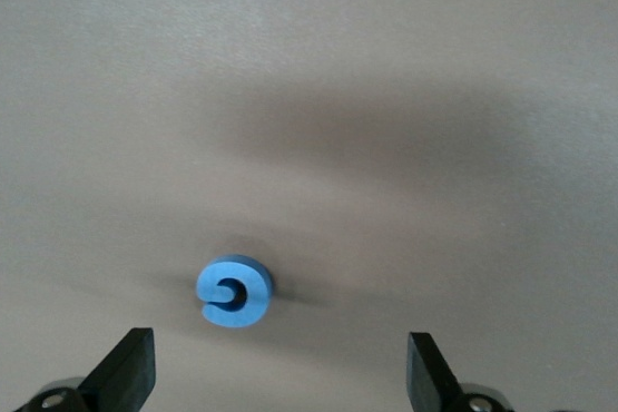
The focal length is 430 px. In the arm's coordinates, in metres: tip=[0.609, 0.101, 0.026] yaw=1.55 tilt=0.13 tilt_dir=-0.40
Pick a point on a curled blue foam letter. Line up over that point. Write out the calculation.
Curled blue foam letter: at (234, 285)
Spot straight below the gripper: (289, 311)
Error right in the picture ≈ -0.024 m
Error up in the picture ≈ 0.013 m
Picture right, in the arm's axes = (cos(yaw), sin(yaw)) = (cos(1.55), sin(1.55)) = (0.021, 1.000)
Picture up, in the arm's axes = (-sin(yaw), cos(yaw)) = (-1.000, 0.021)
Move = error right · picture right + error up · picture up = -0.024 · (0.021, 1.000) + 0.013 · (-1.000, 0.021) = (-0.014, -0.024) m
New position = tip + move = (0.609, 0.101) + (-0.014, -0.024) = (0.595, 0.077) m
Length of the move = √((-0.014)² + (-0.024)²) = 0.028 m
Lined up to begin with (within 0.02 m)? 0.028 ≥ 0.02, so no
